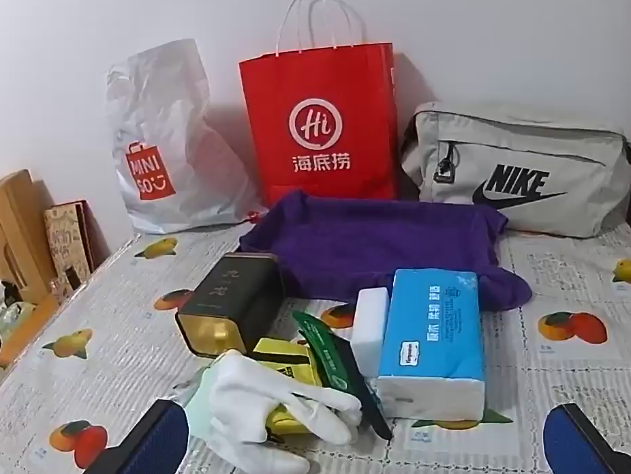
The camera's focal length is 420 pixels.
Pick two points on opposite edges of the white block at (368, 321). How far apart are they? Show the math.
Actual size ≈ 8.7 cm
Opposite edges: (360, 372), (374, 288)
Apparent size = √((374 − 360)² + (372 − 288)²) = 85 px
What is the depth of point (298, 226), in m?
0.67
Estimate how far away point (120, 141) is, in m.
0.58
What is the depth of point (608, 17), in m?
0.55
